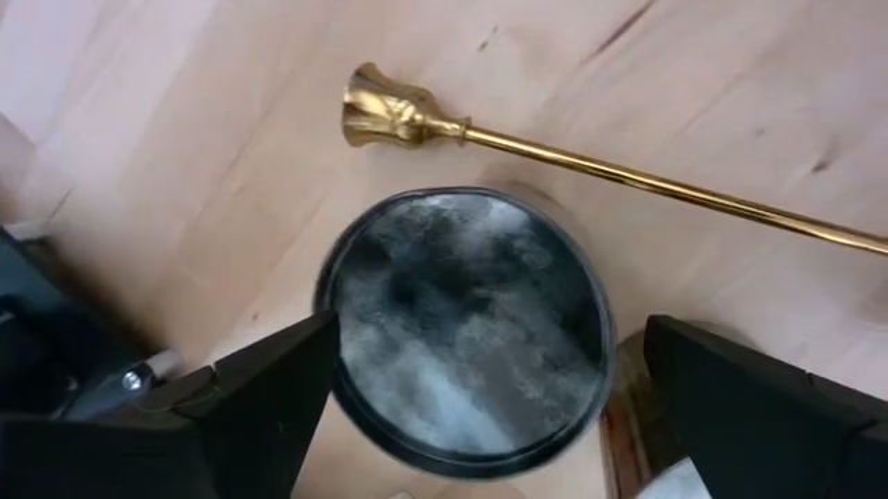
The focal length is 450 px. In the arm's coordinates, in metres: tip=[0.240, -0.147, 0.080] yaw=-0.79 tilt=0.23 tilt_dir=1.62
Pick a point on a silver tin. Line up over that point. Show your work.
Silver tin: pixel (465, 323)
Going straight down, the gripper lands at: (492, 320)
Offset right in the picture ≈ -0.008 m
Offset up in the picture ≈ -0.002 m
Picture right, in the arm's axes = (cos(yaw), sin(yaw)) = (cos(-0.79), sin(-0.79)) = (0.704, -0.710)
Picture up, in the arm's axes = (-sin(yaw), cos(yaw)) = (0.710, 0.704)
Move = offset right * picture right + offset up * picture up = -0.008 * (0.704, -0.710) + (-0.002) * (0.710, 0.704) = (-0.007, 0.004) m
Target = tip + move = (0.240, -0.147) + (-0.007, 0.004) = (0.233, -0.143) m
Length of the move = sqrt((-0.007)^2 + 0.004^2) = 0.008 m
Lined up already (within 0.02 m)? 0.008 < 0.02, so yes
